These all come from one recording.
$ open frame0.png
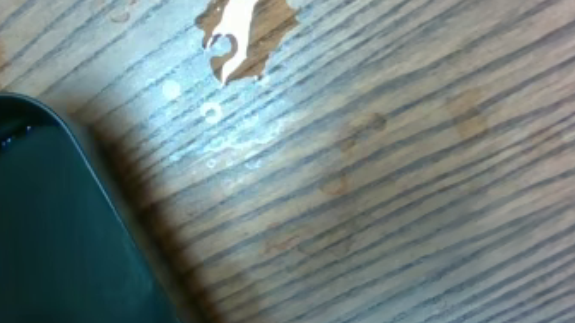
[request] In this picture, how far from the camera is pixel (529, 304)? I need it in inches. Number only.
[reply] 7.9
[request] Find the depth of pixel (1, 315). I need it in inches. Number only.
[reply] 7.8
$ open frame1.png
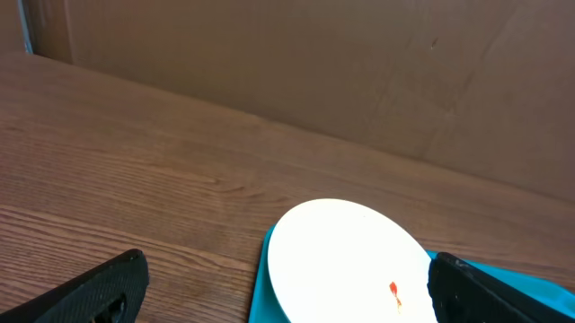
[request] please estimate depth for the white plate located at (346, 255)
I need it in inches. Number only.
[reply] 12.8
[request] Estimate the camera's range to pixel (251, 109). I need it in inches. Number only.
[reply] 23.6
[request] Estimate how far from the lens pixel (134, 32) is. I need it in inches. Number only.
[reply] 21.3
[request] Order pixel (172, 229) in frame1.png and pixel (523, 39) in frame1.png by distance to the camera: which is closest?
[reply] pixel (172, 229) in frame1.png
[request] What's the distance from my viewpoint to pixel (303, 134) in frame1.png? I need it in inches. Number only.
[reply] 22.9
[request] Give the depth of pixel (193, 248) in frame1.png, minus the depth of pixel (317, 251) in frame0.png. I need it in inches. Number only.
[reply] 3.5
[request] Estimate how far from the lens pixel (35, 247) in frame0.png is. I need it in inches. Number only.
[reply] 7.7
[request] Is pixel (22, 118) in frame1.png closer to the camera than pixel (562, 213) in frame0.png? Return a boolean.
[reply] False
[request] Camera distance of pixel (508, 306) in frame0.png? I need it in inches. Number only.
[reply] 7.9
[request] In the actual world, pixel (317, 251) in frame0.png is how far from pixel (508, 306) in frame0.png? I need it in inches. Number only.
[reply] 2.6
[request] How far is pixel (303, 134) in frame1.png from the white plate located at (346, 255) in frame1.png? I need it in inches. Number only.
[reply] 12.0
